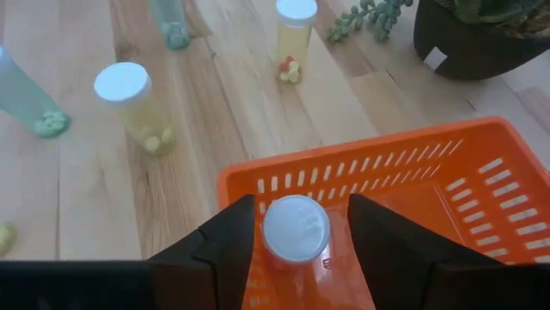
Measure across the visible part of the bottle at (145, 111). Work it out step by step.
Real span: about 6.2 cm
Opposite edges: (108, 66), (173, 144)
Apparent span = sqrt((173 - 108)^2 + (144 - 66)^2) = 102 px
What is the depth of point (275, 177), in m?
0.14
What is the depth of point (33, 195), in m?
0.17
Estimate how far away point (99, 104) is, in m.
0.21
